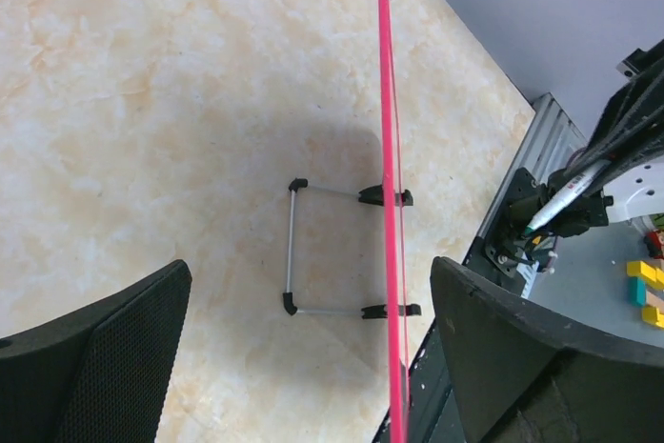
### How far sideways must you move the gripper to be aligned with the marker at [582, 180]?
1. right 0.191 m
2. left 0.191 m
1

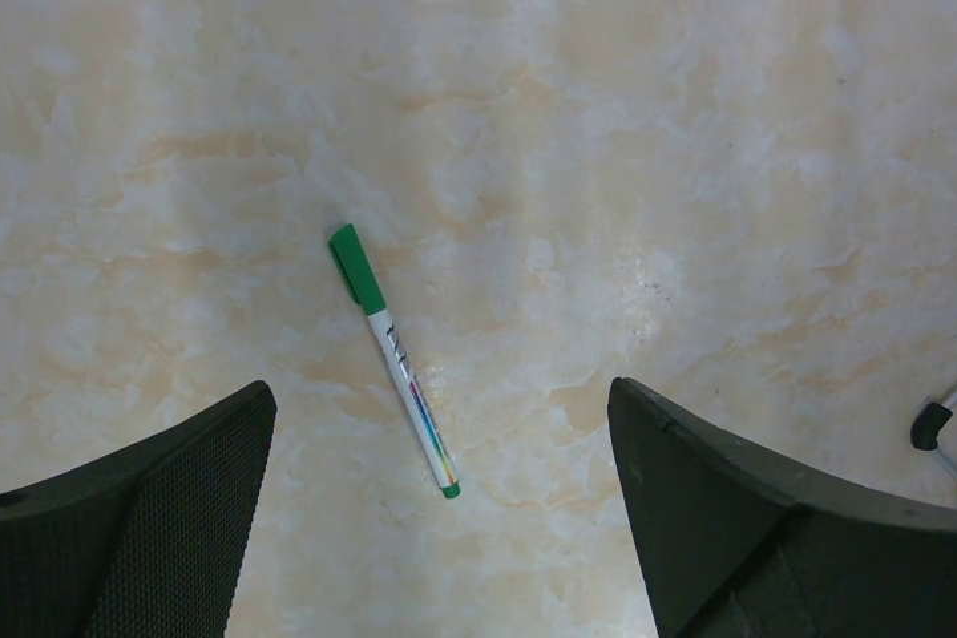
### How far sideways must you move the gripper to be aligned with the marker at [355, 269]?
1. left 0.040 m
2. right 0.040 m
1

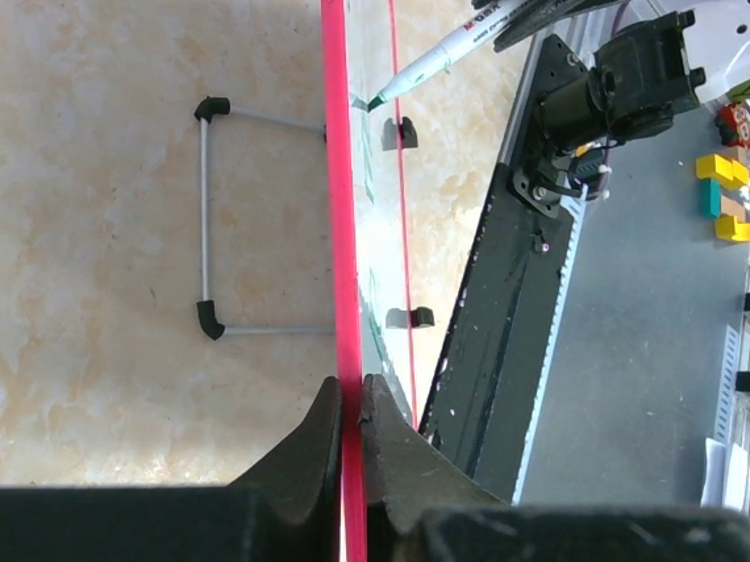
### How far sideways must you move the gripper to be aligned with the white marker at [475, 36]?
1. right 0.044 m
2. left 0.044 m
1

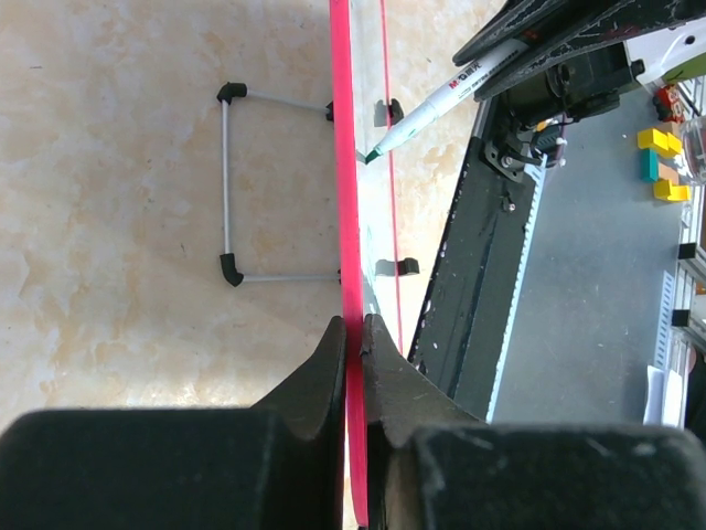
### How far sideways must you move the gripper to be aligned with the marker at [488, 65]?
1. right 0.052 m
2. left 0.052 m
1

